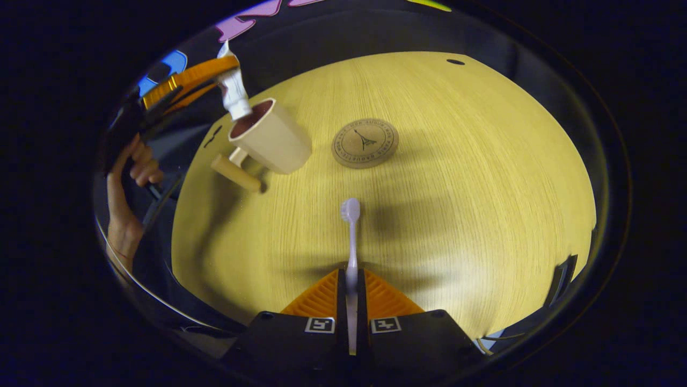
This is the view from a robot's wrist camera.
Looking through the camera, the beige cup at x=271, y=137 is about 7 in away.
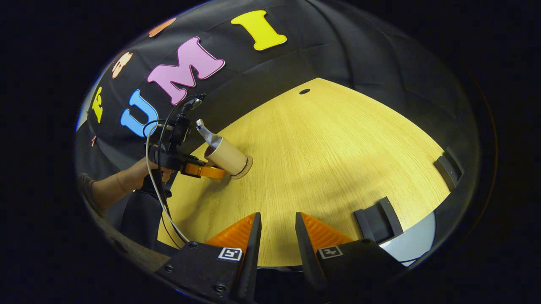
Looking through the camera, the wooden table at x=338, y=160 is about 9 in away.
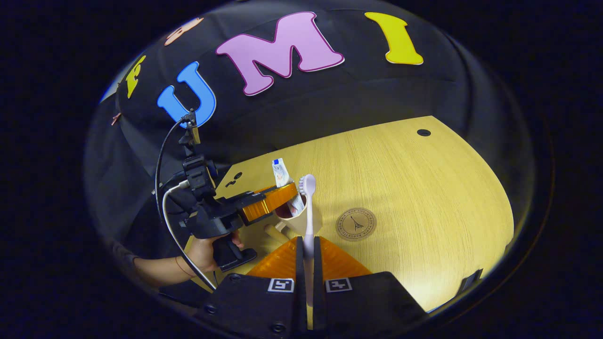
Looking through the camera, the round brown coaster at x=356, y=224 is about 12 in away.
